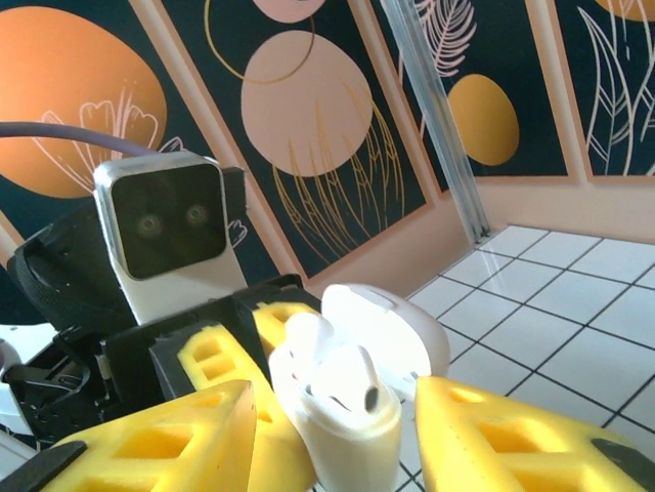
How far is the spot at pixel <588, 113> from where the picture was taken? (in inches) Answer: It's roughly 23.2 inches from the lens.
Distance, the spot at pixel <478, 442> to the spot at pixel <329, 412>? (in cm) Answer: About 3.6 centimetres apart.
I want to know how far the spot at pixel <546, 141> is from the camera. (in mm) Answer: Estimated at 674 millimetres.
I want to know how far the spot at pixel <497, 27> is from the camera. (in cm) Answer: Somewhere near 63.6 centimetres.
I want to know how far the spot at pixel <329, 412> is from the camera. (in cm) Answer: Depth: 9.0 centimetres.
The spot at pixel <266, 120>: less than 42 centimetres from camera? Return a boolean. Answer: False
